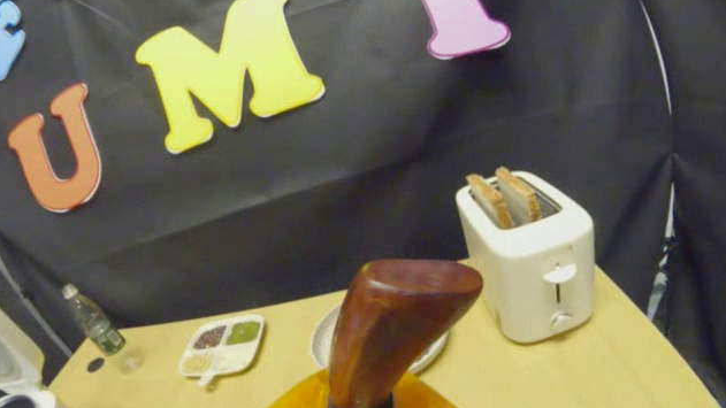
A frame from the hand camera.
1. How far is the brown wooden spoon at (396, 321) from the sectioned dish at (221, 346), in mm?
603 millimeters
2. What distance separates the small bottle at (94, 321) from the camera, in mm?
518 millimeters
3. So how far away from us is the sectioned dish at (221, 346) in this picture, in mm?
568 millimeters
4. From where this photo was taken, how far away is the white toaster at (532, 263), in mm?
348 millimeters
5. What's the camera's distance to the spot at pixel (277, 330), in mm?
594 millimeters
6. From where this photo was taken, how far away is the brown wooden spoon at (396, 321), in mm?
82 millimeters
